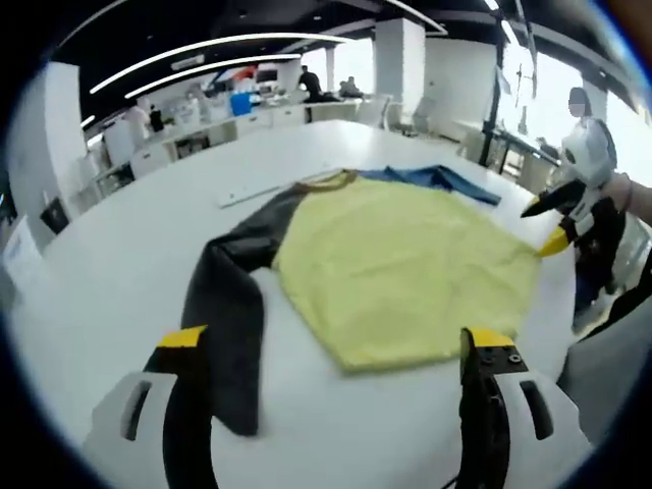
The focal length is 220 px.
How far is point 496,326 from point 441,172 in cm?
38.0

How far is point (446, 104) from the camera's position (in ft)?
12.099

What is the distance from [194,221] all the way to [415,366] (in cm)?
40.3

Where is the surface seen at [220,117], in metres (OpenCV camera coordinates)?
(-1.171, -1.265, 1.740)

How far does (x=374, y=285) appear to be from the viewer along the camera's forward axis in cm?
23.1

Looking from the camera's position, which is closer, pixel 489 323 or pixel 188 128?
pixel 489 323

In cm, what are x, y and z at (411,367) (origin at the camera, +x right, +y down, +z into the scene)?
(6.9, 11.3, 16.1)

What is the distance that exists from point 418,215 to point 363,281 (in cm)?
16.9

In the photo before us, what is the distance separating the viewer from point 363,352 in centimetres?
17.4

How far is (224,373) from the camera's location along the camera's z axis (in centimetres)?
15.0

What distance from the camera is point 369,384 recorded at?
5.96 inches

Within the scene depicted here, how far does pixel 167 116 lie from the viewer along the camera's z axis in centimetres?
345.0

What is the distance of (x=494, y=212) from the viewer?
14.03 inches

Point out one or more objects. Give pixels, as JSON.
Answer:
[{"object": "white table", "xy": [112, 275]}]

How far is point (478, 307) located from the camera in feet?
0.651

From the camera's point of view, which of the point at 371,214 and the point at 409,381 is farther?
the point at 371,214

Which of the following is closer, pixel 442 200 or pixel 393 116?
pixel 442 200

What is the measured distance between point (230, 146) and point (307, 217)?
64.8 cm
